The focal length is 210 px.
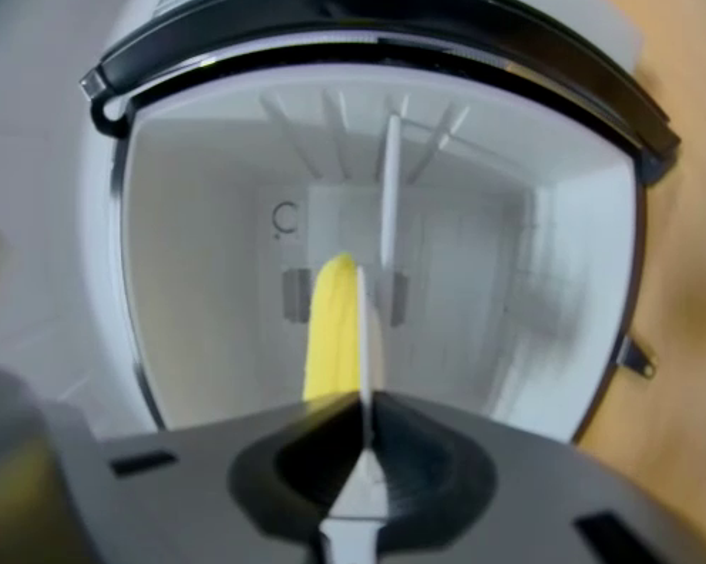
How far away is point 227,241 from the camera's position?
0.233 meters

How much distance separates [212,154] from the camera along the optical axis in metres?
0.166

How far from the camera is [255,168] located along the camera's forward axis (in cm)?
22.1

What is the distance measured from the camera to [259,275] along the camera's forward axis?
31.5 cm

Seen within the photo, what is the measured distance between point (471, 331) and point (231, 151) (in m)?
0.397

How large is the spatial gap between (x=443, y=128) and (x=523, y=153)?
7.7 cm

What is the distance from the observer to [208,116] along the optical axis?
112mm

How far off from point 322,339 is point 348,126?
0.500 feet

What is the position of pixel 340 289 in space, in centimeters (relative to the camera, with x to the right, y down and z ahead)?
(-0.8, 0.5, 14.1)

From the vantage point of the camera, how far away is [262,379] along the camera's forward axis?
1.014 feet

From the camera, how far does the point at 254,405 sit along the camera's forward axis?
27.4cm

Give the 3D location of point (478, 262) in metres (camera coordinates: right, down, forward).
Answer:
(0.192, -0.031, 0.297)

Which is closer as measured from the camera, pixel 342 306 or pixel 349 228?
pixel 342 306

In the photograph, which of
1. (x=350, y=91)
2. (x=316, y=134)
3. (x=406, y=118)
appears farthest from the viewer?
(x=316, y=134)

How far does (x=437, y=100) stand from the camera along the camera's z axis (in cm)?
10.1

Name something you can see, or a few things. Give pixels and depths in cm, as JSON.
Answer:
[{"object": "plate", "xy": [387, 217], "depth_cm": 14.7}, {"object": "corn", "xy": [329, 331], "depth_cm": 13.6}]

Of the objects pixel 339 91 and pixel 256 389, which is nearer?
pixel 339 91

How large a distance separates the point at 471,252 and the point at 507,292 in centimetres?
8.0
